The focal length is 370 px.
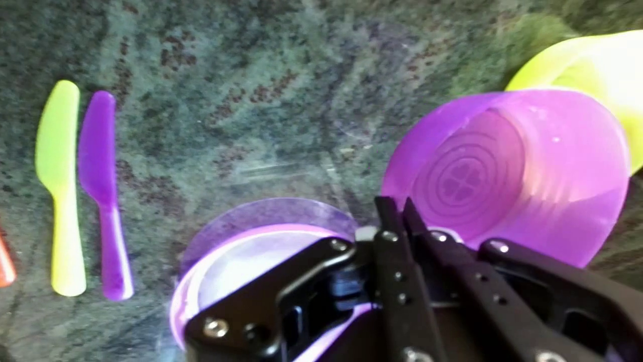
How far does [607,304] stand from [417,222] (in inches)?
2.42

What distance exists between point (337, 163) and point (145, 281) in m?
0.187

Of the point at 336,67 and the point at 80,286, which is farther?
the point at 80,286

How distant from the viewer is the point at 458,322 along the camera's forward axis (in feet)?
0.292

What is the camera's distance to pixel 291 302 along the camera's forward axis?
97 millimetres

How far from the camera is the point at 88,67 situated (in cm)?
21.9

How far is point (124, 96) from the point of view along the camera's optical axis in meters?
0.231

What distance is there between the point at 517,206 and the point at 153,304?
294 millimetres

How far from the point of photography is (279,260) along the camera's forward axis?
31.5 cm

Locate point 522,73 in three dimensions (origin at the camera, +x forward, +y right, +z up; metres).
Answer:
(0.257, 0.138, 0.076)

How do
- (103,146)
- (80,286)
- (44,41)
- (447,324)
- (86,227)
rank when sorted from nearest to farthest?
(447,324), (44,41), (103,146), (86,227), (80,286)

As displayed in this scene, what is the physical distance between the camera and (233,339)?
3.24 inches

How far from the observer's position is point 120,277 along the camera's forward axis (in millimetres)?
295

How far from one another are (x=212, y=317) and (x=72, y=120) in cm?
20.5

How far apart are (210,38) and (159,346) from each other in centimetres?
28.3

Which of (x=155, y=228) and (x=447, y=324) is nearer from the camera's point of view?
(x=447, y=324)

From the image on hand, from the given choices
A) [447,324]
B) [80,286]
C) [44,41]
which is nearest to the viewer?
[447,324]

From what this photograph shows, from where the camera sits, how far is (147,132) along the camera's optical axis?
24.4 cm

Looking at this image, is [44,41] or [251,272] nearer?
[44,41]

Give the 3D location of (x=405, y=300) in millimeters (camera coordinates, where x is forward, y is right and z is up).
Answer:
(87, 19, -28)

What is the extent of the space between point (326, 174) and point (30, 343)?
0.295 meters

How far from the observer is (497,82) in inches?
10.61

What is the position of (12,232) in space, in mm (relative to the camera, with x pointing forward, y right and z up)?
(263, -222, -35)
